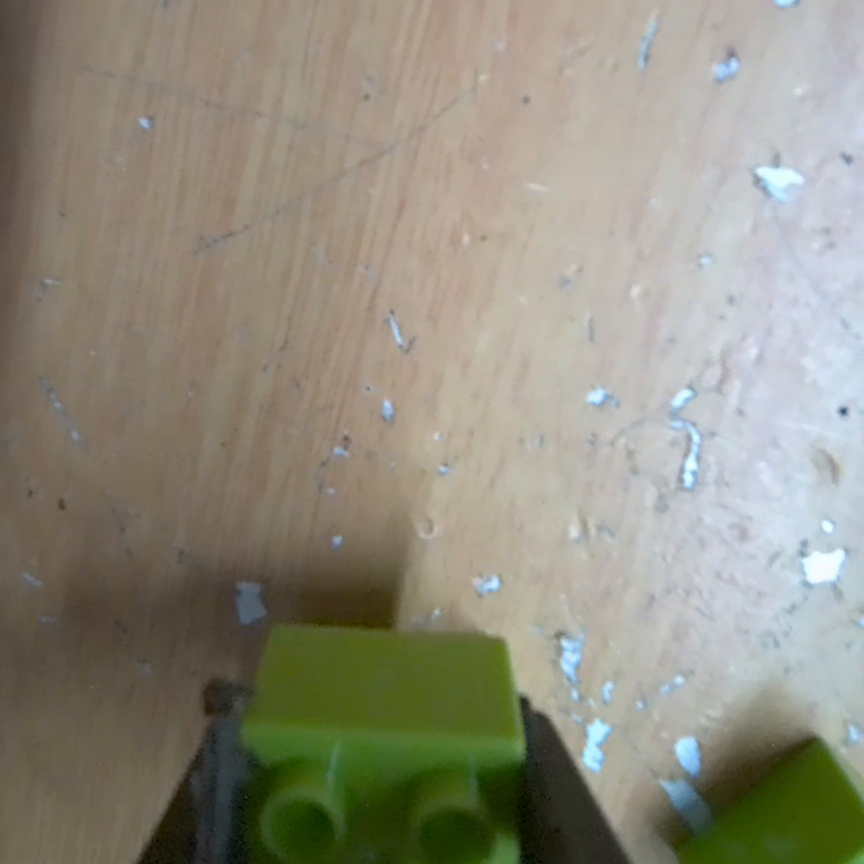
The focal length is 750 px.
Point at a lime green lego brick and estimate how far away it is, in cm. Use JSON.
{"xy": [380, 757], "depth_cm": 7.9}
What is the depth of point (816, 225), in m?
0.105
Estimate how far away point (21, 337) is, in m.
0.114
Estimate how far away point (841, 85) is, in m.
0.101
